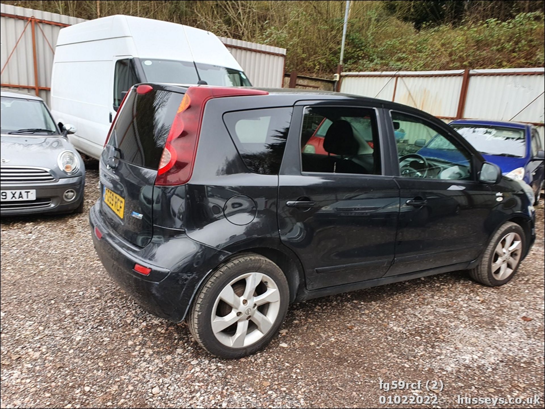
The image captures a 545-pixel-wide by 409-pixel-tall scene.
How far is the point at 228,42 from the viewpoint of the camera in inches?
432

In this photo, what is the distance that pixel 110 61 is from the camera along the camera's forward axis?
258 inches

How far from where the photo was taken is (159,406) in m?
2.23

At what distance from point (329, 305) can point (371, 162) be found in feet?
4.17

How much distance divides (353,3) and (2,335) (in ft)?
57.3

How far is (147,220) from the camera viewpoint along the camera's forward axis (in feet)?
8.04

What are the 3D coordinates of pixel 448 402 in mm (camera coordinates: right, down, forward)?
(1049, 1176, 2426)

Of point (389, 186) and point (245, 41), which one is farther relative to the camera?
point (245, 41)

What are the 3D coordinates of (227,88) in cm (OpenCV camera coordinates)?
(-28, -72, 254)

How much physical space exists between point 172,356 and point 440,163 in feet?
8.71

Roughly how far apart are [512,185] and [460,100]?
795 cm

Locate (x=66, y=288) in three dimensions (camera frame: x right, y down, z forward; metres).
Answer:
(-1.76, 0.72, 3.48)

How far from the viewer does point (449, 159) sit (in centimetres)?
358

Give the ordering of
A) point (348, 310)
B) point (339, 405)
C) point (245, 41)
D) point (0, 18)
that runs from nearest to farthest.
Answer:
point (339, 405)
point (348, 310)
point (0, 18)
point (245, 41)

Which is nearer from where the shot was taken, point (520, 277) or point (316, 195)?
point (316, 195)

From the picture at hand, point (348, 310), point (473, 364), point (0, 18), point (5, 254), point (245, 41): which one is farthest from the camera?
point (245, 41)

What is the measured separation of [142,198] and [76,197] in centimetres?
321

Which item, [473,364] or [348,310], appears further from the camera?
[348,310]

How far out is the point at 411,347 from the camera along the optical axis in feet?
9.63

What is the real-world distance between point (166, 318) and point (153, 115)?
1.28m

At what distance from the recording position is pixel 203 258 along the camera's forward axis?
2.36 metres

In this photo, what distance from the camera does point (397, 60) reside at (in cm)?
1547

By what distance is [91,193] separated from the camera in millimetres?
6504
